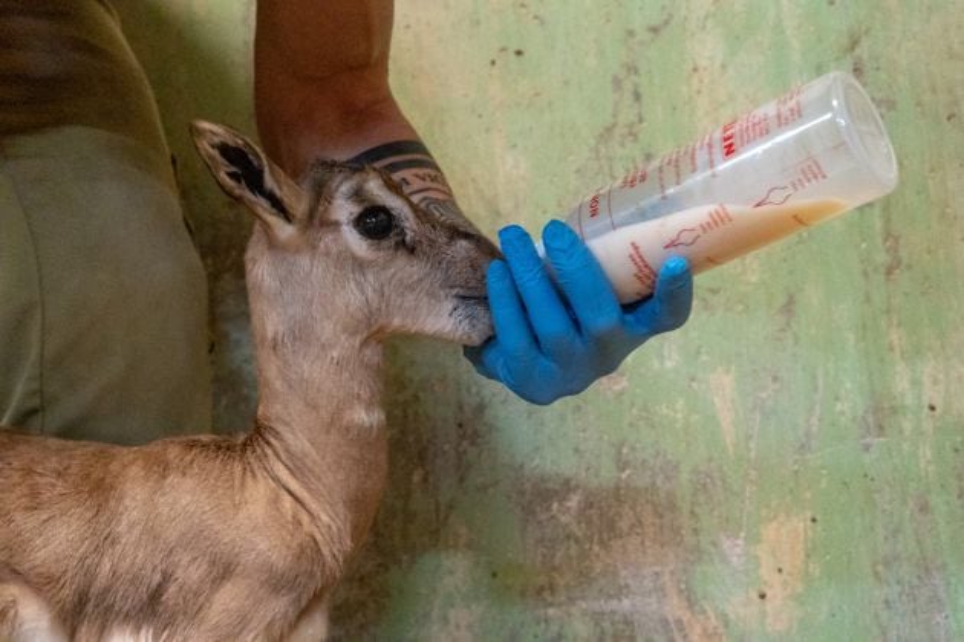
(1) Not the length, the width: how wide is the blue latex glove at pixel <568, 317>?
Solution: Close to 91 mm.
(2) Is the plastic feeding bottle at pixel <742, 185>'s width under 28 mm?
Solution: Nope
(3) What's the z-distance of the blue latex glove at pixel <568, 317> from the camera?
Solution: I'd estimate 841 mm.
